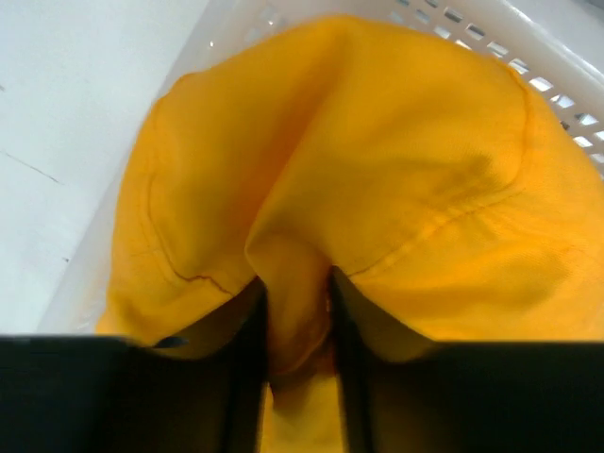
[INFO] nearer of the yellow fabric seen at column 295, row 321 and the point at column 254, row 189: yellow fabric seen at column 295, row 321
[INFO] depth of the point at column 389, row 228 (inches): 5.4
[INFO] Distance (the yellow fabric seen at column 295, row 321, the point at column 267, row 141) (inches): 2.8
